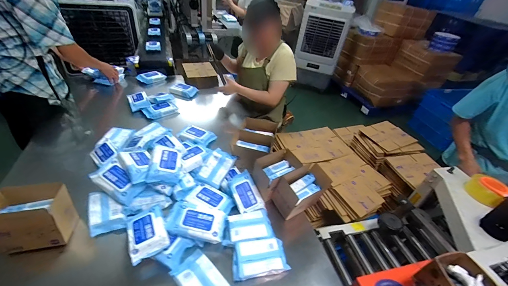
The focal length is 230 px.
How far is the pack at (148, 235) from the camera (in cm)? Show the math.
Edges: (139, 213), (152, 256)
Physical span ≈ 13.7 cm
Span in pixels = √((152 − 139)² + (256 − 213)²) = 45 px
Depth = focal length × physical span / span in pixels = 230 × 13.7 / 45 = 70.0 cm
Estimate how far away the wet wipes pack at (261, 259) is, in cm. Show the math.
Edges: (232, 263), (285, 253)
Physical span ≈ 16.6 cm
Span in pixels = √((285 − 232)² + (263 − 253)²) = 54 px
Depth = focal length × physical span / span in pixels = 230 × 16.6 / 54 = 70.7 cm
